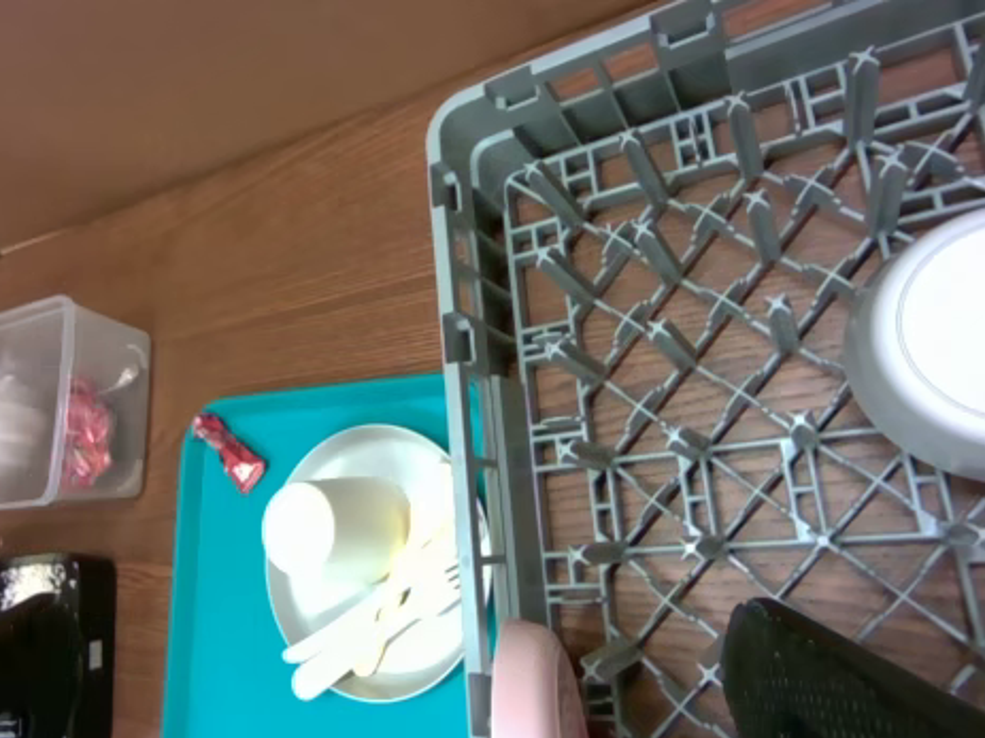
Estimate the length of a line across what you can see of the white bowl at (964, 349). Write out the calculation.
Real size ≈ 10.8 cm
Edge pixels: (964, 215), (964, 475)
Apparent size = 475 − 215 = 260 px
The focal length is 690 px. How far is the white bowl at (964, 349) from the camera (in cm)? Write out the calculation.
Depth = focal length × real size ÷ apparent size = 690 × 10.8 ÷ 260 = 28.7 cm
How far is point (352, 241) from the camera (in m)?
0.568
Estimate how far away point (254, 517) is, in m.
0.564
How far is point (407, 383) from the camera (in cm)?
49.7
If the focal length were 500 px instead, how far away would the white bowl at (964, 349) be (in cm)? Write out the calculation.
Depth = focal length × real size ÷ apparent size = 500 × 10.8 ÷ 260 = 20.8 cm
